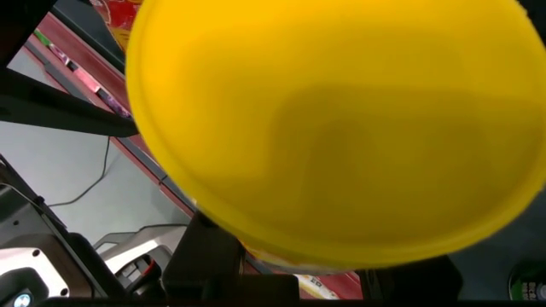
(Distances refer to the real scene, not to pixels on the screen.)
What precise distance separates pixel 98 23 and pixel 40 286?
1.053 feet

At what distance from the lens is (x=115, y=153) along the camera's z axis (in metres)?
1.194

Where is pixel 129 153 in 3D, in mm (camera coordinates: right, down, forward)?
(-600, -5, 1157)

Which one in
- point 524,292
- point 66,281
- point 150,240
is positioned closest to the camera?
point 524,292

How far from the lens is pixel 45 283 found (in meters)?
0.322

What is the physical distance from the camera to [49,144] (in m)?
1.189

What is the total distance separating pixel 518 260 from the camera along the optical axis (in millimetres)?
247

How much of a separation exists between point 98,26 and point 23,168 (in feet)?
3.926

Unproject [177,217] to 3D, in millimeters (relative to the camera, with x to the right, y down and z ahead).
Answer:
(-384, 257, 1122)

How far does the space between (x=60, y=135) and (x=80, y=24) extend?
1106 millimetres

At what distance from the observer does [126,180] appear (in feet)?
3.831

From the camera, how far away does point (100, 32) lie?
13.16 inches

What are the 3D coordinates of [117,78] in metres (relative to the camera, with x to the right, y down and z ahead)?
(-0.176, -0.086, 0.313)

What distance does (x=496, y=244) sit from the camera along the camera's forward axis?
0.827 ft

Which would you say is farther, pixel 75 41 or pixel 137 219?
pixel 137 219

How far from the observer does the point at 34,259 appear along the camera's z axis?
322mm

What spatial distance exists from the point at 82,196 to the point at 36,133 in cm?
36.2

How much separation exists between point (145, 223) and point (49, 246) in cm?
84.4

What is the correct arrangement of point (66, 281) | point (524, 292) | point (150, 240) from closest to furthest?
point (524, 292)
point (66, 281)
point (150, 240)

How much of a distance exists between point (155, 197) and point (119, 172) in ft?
0.657

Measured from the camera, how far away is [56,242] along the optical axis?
0.345 meters

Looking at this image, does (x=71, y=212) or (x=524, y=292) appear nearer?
(x=524, y=292)

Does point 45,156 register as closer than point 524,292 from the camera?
No
